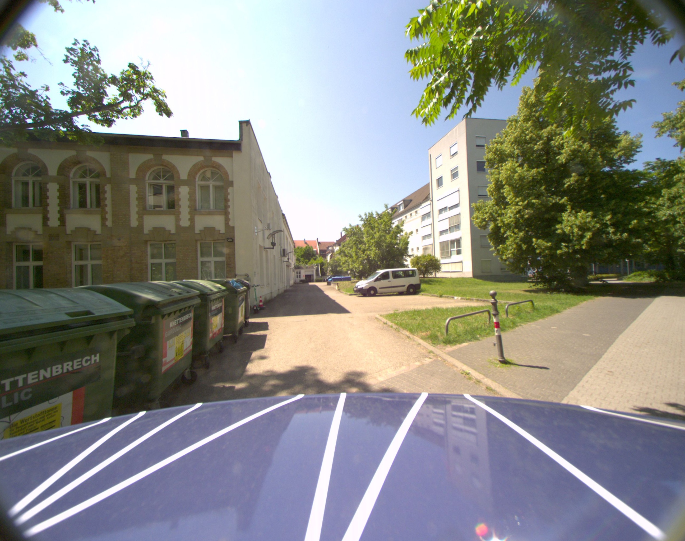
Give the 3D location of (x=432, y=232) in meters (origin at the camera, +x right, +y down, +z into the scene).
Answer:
(13.41, -6.12, 36.49)

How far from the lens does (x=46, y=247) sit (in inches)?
394

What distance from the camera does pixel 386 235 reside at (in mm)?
29407

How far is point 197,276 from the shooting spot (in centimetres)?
1109

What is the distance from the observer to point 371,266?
27.1 metres

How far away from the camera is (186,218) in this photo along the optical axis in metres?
10.9

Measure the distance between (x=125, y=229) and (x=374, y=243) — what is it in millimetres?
18480

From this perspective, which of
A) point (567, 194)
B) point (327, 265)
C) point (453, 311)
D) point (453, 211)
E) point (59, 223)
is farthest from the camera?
point (327, 265)

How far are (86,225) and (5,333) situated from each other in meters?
12.8

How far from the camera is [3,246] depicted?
979 cm

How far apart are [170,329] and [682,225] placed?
704 inches

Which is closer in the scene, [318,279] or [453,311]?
[453,311]

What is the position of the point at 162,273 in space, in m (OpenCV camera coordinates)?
(-8.24, 0.00, 10.91)

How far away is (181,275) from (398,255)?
1877 cm

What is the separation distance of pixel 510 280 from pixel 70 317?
35917mm

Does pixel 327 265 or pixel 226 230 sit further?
pixel 327 265

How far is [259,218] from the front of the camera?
1381 cm

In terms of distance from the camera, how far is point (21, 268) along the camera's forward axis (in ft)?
33.0

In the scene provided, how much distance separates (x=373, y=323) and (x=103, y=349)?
6633 millimetres

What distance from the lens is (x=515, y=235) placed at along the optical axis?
14281mm

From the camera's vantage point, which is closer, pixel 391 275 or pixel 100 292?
pixel 100 292

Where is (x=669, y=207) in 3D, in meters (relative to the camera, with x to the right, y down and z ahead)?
(15.49, -3.11, 11.43)

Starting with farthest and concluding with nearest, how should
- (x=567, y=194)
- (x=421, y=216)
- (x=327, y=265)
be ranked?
(x=327, y=265) > (x=421, y=216) > (x=567, y=194)
